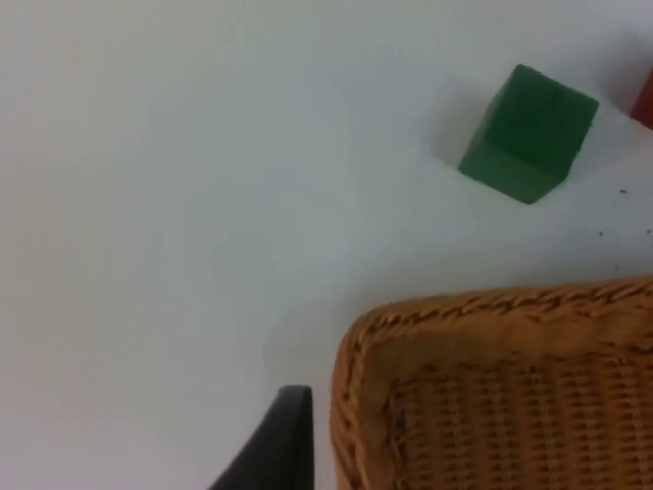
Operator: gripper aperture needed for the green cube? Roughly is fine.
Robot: Something like 5 cm.
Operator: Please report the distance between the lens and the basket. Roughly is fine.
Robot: That's 34 cm.
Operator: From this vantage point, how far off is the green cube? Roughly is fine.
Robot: Estimated at 33 cm.
